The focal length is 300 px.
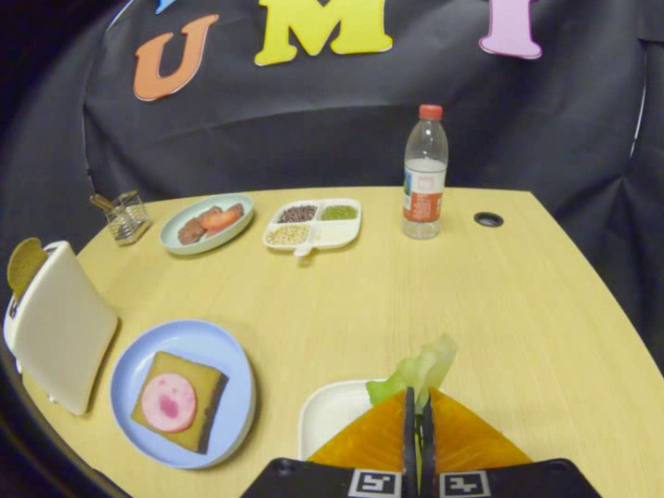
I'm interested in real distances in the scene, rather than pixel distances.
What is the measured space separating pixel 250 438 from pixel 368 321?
0.20 meters

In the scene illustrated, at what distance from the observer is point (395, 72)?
59.8 cm

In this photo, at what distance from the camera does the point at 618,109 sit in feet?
1.37

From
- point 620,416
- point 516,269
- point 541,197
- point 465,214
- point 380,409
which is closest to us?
point 380,409

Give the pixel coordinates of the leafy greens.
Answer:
(423, 367)

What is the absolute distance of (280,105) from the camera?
27.12 inches

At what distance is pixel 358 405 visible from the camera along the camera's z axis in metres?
0.24

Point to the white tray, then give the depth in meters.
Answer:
[325,413], 0.235 meters

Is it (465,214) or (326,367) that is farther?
(465,214)

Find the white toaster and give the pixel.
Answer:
[60, 325]

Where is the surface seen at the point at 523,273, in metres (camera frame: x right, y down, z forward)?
(0.265, 0.039, 0.356)

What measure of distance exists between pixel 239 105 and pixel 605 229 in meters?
1.14

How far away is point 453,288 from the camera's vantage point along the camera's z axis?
361 millimetres

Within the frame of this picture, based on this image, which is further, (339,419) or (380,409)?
(339,419)

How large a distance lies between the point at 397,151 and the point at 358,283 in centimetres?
47.9

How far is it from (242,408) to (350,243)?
0.33m

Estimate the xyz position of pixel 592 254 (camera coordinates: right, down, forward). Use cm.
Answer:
(78.8, 0.9, 66.6)

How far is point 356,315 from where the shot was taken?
35.0cm

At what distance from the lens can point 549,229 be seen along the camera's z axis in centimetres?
43.2

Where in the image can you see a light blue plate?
[130, 367]

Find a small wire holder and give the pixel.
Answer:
(123, 216)

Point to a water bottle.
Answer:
(423, 172)

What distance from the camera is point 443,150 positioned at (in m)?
0.38
